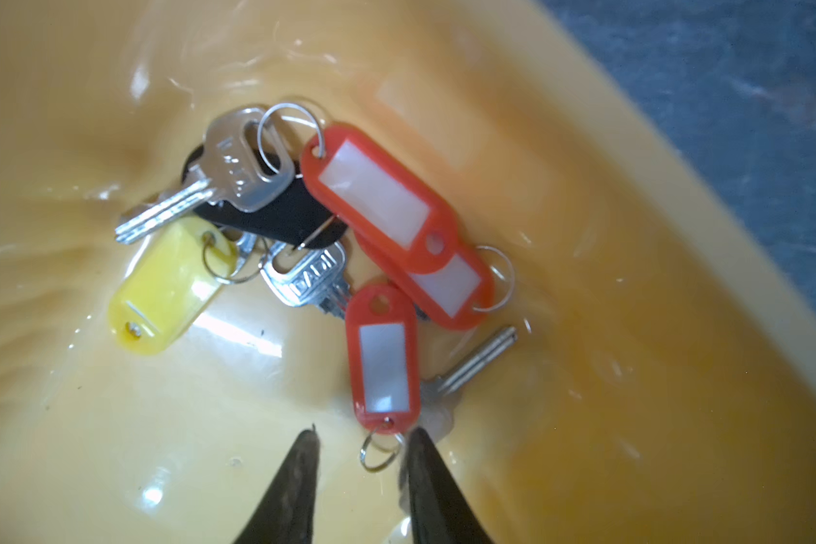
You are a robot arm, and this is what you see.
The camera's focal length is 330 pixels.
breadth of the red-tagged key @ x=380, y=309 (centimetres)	2.1
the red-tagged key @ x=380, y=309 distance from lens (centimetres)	9.8
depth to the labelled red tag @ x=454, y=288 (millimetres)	94
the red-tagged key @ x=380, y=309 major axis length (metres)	0.045
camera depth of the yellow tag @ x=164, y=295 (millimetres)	99
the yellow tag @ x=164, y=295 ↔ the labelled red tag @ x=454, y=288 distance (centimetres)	8.7
